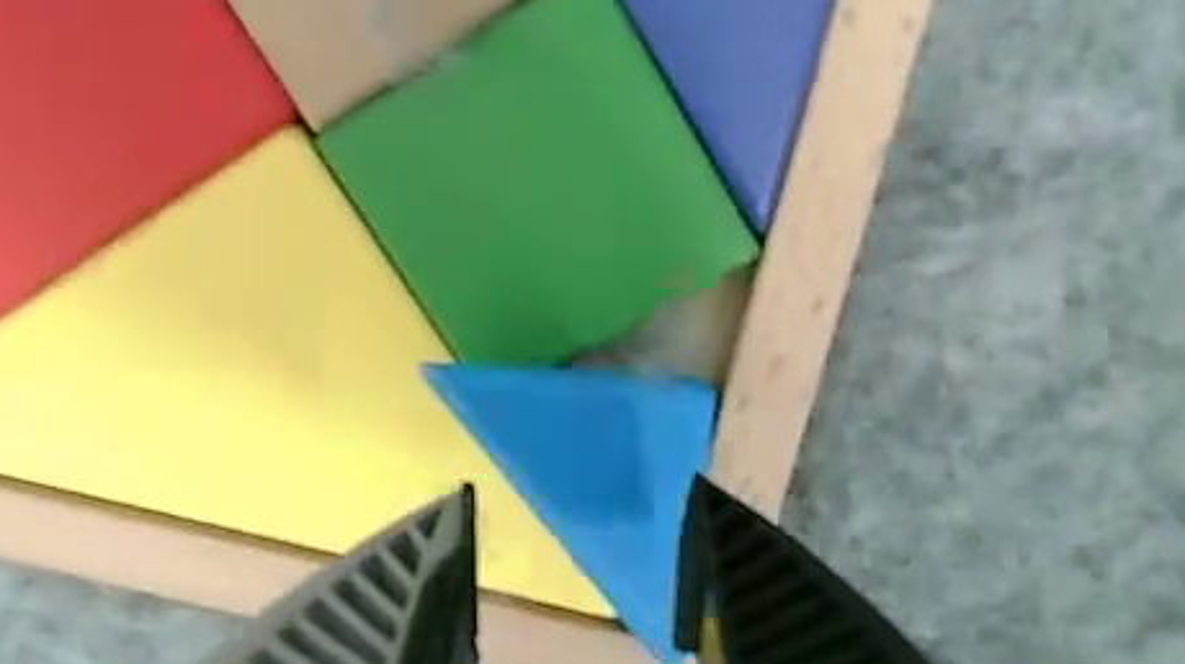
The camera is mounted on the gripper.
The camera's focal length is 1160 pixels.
[request] Could you tell me whether the green square would fit into a gap 23mm wide? Return a boolean.
[reply] false
[request] how far between the green square located at (537, 181) and the small light-blue triangle located at (604, 451)
Roughly is fine.
[reply] 32mm
[request] Tell me the distance from the viewpoint to the green square. Roughly is fine.
[reply] 128mm
